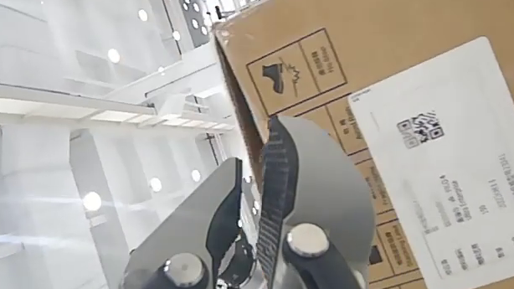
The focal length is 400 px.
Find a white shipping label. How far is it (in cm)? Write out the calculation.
Position in the image: (439, 127)
Edges: (416, 65), (504, 279)
Apparent size = sqrt((504 - 416)^2 + (279 - 65)^2) = 231 px
Real size ≈ 12.8 cm
Distance = focal length * real size / apparent size = 400 * 12.8 / 231 = 22.2 cm
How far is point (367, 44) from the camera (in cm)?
20.9
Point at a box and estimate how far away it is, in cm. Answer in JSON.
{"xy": [425, 50], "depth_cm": 20.4}
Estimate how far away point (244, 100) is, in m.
0.24
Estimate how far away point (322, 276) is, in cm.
8.4
